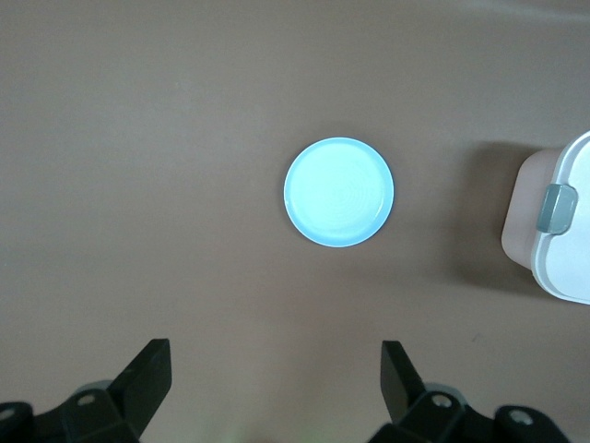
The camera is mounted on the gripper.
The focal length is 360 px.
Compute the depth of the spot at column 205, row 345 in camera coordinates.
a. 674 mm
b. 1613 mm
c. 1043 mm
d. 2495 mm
a
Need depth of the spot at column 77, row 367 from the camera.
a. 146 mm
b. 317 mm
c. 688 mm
c
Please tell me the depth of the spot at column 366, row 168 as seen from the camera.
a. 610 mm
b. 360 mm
a
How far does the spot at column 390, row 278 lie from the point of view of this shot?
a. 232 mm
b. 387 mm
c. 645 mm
c
